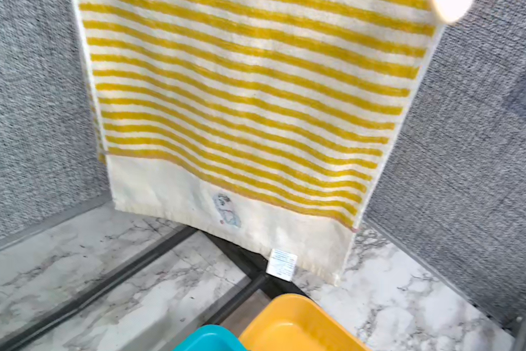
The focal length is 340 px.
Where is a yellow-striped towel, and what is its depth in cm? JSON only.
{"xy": [259, 43], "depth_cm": 29.5}
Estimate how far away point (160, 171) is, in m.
0.43
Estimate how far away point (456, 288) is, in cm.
74.1
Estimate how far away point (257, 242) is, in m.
0.45
